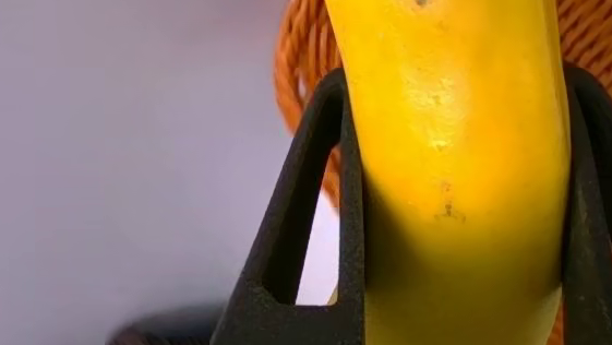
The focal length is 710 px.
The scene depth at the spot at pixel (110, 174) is 358 mm.
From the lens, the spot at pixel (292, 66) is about 328 mm away.
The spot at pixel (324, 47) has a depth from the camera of 321 mm.
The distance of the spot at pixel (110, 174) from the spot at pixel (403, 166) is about 286 mm.
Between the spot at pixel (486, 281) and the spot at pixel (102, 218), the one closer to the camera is the spot at pixel (486, 281).
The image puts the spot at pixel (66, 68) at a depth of 289 mm.
